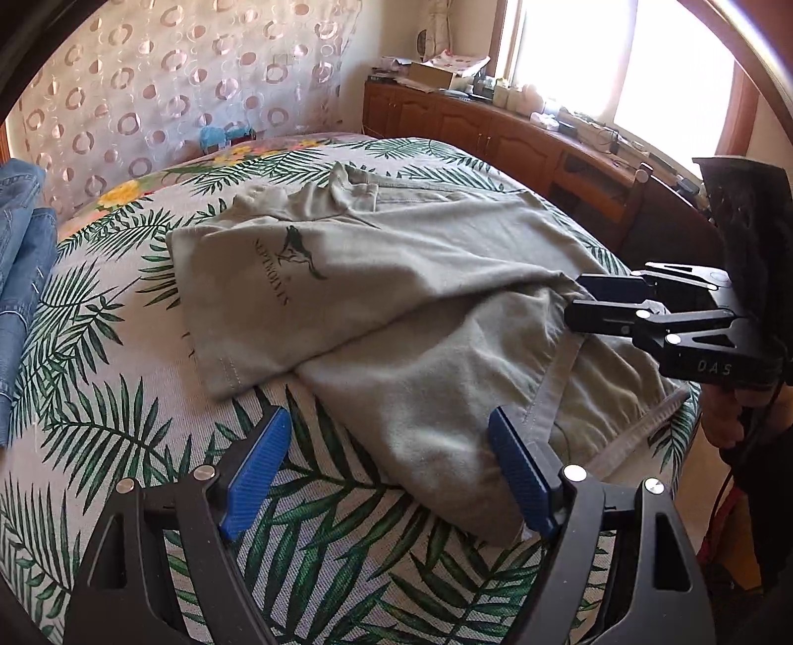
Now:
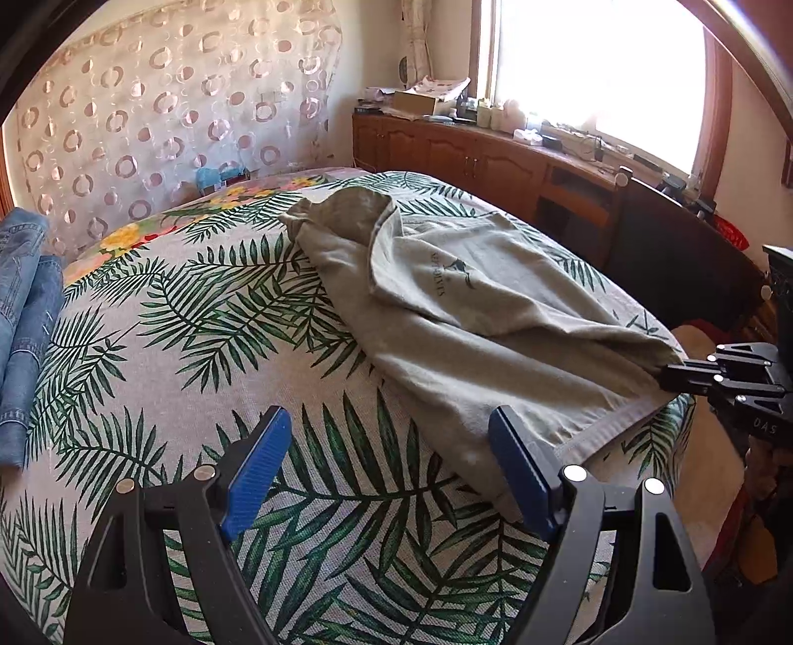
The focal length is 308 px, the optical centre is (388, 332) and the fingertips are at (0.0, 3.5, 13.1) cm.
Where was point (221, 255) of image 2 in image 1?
[234, 207]
